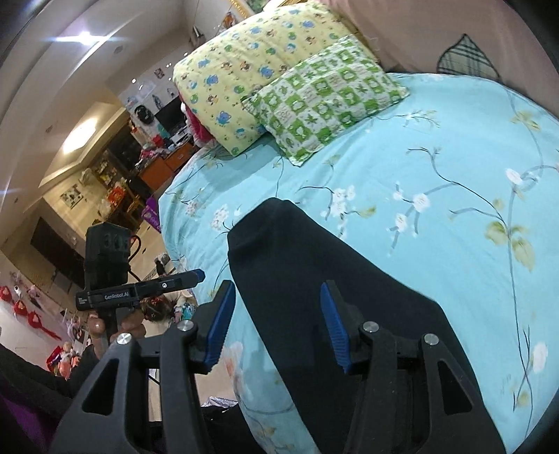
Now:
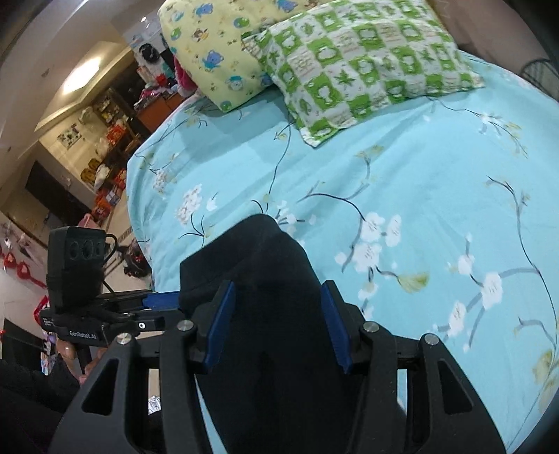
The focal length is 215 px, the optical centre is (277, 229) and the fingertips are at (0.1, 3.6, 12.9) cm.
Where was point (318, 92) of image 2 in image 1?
[296, 132]
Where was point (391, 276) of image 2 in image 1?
[353, 212]
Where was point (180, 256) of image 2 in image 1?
[218, 248]
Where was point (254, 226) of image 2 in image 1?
[272, 202]
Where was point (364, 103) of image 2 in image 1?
[327, 133]
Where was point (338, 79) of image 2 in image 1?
[307, 120]
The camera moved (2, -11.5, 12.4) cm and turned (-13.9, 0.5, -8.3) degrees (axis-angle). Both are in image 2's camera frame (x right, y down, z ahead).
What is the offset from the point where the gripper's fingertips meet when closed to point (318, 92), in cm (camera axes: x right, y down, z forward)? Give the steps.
Same point in image 1: (296, 132)
Lens distortion: too large to triangulate
Depth ≈ 24.2 cm
Right of the camera ≈ 5.4 cm
Down from the camera ≈ -18.4 cm
Offset = (right, down, depth) - fingertips = (5.4, -18.4, 24.2) - (0.1, 3.6, 12.9) = (5.3, -22.0, 11.3) cm
Between the fingers? no
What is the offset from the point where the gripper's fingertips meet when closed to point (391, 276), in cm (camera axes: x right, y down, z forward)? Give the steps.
Same point in image 1: (353, 212)
Lens distortion: significant, but it mostly cancels in the depth
Corrected for the turn = (353, 212) rotated by (13.9, -0.5, 8.3) degrees = (360, 170)
Shift in y = 170 - 276 = -106 px
Pixels from centre = 170 - 229 = -59 px
Depth = (focal length · move down - pixels from centre · move ahead) / shift = (215 · (-11.5) - (-59) · 12.4) / (-106) = (-2472.5 - (-731.6)) / (-106) = -1740.9 / (-106) = 16.4 cm
Right of the camera ≈ 9.9 cm
Down from the camera ≈ 4.1 cm
Offset = (right, down, depth) - fingertips = (9.9, 4.1, 16.4) - (0.1, 3.6, 12.9) = (9.8, 0.5, 3.5) cm
Between the fingers? no
